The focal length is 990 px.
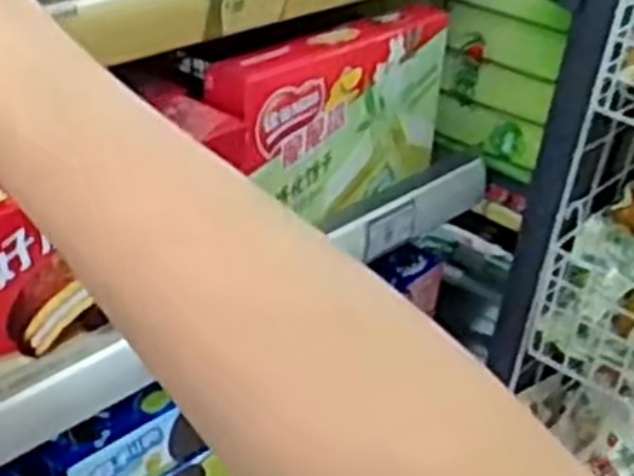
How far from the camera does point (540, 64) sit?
805mm

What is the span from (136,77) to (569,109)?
32.6cm

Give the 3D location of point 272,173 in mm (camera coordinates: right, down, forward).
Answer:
(-30, -42, 654)

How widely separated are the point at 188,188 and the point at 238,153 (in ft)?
1.130

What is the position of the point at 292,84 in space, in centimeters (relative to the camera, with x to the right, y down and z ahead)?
(-1.7, -9.7, 64.0)

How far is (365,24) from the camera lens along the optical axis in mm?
708

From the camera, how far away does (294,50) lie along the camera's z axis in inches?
25.70

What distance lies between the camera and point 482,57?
843 mm

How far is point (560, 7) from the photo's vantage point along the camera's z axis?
0.772 m

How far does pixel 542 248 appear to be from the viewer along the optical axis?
2.687 feet

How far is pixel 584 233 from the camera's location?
810mm

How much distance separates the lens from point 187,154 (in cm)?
26.8

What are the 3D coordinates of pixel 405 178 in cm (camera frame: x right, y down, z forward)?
(6.8, -4.6, 79.5)

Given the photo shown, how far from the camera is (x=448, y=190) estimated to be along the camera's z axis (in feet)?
2.681
